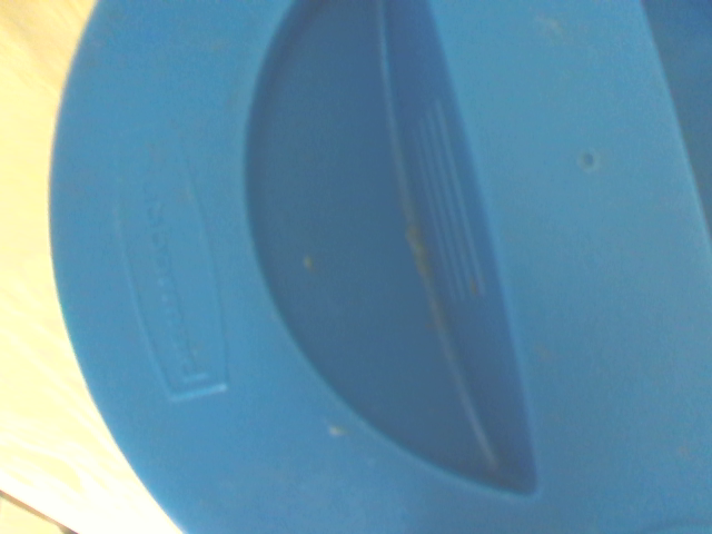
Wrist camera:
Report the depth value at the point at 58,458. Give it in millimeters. 468 mm.
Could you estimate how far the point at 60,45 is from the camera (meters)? 0.300 m.
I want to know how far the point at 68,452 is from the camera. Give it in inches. 18.4 in.
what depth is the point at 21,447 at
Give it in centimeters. 44.5 cm.
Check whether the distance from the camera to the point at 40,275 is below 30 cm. No.
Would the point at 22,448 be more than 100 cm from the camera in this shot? No.
